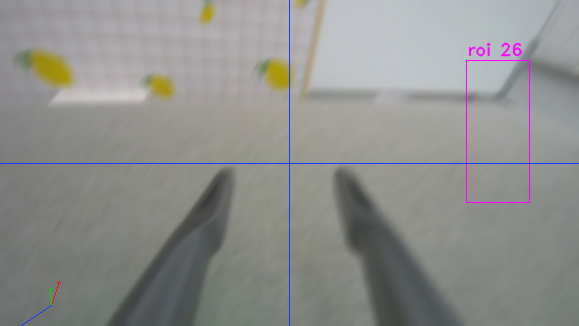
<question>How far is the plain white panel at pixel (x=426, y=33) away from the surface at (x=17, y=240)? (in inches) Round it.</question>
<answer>45 in</answer>
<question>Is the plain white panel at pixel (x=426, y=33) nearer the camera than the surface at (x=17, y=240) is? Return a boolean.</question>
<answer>False</answer>
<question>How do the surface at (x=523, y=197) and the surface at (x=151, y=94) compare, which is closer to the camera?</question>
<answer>The surface at (x=523, y=197)</answer>
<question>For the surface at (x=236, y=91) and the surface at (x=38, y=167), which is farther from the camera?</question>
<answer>The surface at (x=236, y=91)</answer>
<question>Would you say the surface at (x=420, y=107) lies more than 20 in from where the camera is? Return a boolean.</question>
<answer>False</answer>
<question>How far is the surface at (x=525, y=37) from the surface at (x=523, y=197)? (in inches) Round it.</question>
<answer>51 in</answer>
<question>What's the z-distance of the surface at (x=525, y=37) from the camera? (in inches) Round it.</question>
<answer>42 in</answer>
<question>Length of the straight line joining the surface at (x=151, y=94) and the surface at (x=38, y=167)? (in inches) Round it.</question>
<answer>22 in</answer>
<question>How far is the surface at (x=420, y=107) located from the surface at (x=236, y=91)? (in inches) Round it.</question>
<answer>20 in</answer>
